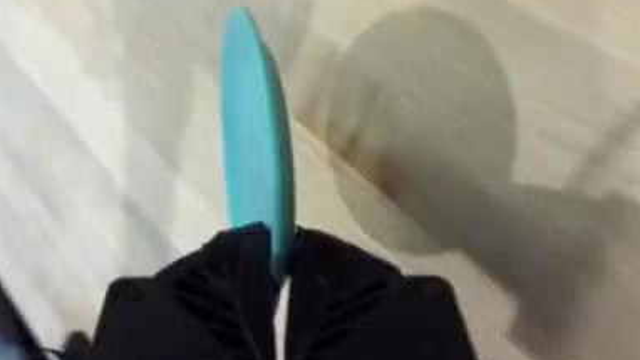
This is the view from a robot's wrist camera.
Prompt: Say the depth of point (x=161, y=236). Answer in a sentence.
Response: Point (x=161, y=236) sits 17.0 in from the camera.

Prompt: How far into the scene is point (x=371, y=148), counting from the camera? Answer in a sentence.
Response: In camera coordinates, point (x=371, y=148) has a depth of 12.4 in.

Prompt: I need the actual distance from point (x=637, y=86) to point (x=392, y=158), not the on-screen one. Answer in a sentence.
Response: Point (x=637, y=86) and point (x=392, y=158) are 4.3 in apart.

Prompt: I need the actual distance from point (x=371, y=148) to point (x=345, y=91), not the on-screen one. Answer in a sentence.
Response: The distance separating point (x=371, y=148) and point (x=345, y=91) is roughly 1.3 in.

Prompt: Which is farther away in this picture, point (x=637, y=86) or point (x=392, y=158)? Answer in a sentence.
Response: Between point (x=637, y=86) and point (x=392, y=158), the one lying at greater depth is point (x=392, y=158).

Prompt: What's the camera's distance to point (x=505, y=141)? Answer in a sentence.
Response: The depth of point (x=505, y=141) is 10.8 in.

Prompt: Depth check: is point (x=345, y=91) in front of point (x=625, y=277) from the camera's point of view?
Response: No.

